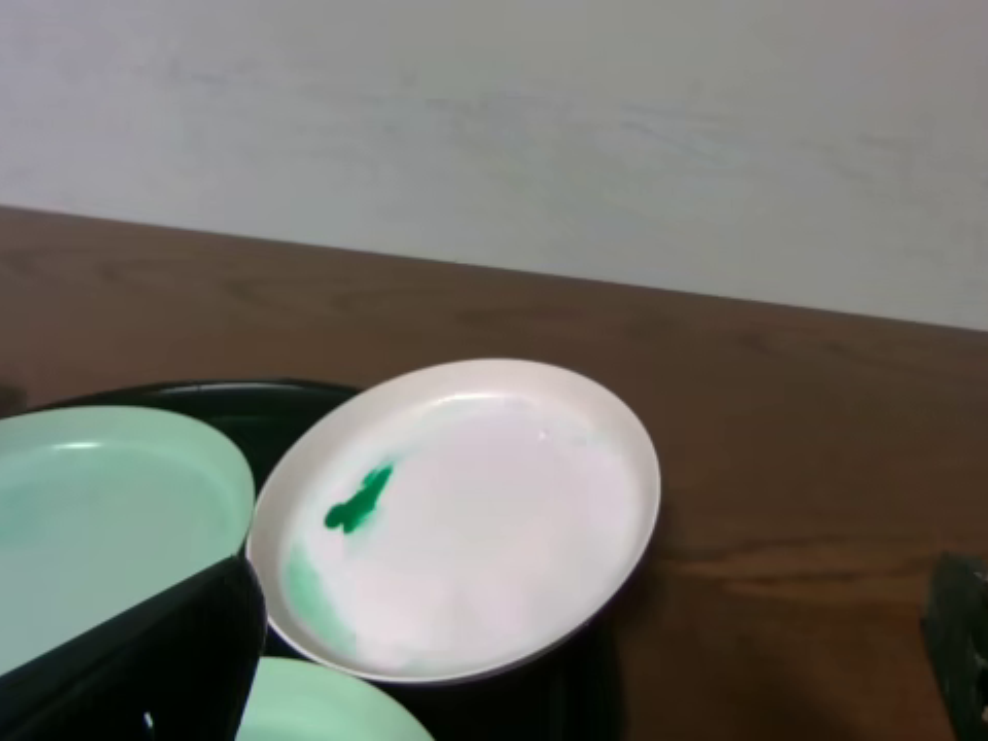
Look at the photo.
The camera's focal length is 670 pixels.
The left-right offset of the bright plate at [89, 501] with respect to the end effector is 10 in left.
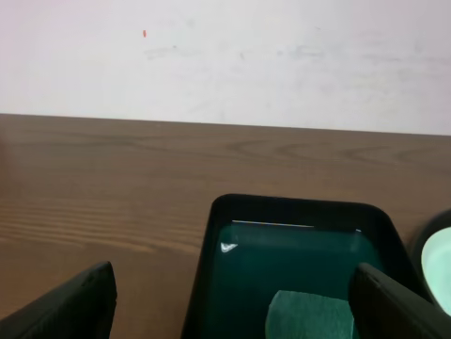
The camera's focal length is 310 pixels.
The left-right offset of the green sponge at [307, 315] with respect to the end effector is 2 in right.
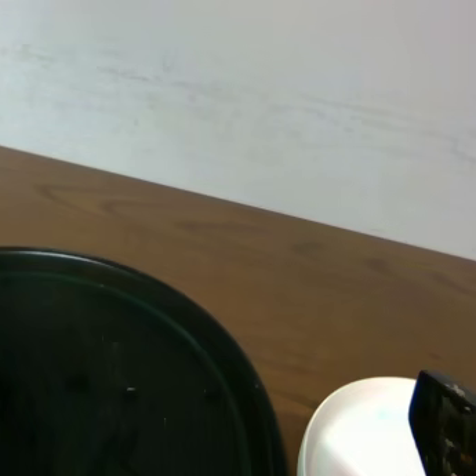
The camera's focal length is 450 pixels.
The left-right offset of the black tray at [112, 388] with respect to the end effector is 2 in left.
